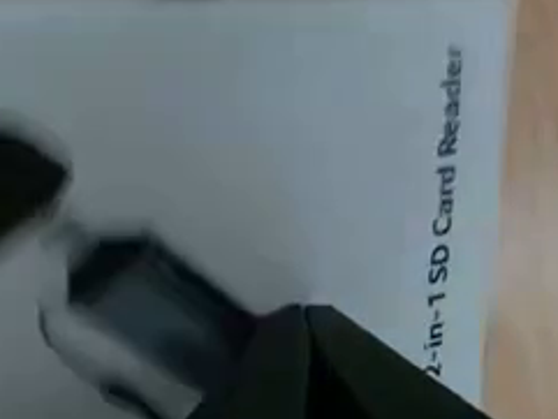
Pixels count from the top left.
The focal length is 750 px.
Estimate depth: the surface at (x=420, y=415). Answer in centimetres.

7.2 centimetres.

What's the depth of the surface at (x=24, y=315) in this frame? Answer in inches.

4.5 inches.

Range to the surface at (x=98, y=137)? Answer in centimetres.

12.2 centimetres.

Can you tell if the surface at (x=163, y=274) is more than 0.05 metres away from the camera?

Yes.

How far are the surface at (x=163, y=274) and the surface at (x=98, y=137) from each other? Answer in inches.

1.0 inches.

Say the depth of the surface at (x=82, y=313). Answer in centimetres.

11.8 centimetres.

